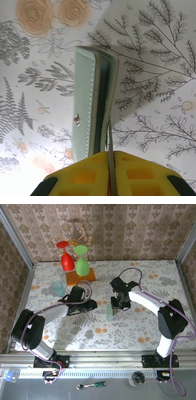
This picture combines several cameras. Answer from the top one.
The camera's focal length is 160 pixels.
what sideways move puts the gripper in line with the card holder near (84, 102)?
Left by 1.0 in.

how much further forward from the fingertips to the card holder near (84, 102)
~2.9 in.

